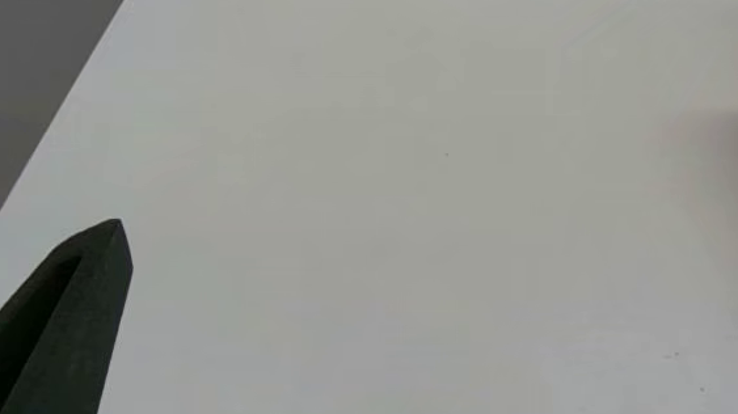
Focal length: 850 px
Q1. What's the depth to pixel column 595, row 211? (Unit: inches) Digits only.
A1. 16.7

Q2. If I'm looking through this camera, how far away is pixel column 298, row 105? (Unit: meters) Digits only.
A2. 0.489

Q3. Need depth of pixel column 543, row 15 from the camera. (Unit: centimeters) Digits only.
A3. 56.9

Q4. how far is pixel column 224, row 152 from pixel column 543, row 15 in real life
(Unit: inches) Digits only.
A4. 9.6

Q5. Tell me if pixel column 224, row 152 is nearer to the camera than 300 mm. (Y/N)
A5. N

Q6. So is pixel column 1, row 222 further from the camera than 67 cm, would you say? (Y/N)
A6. N

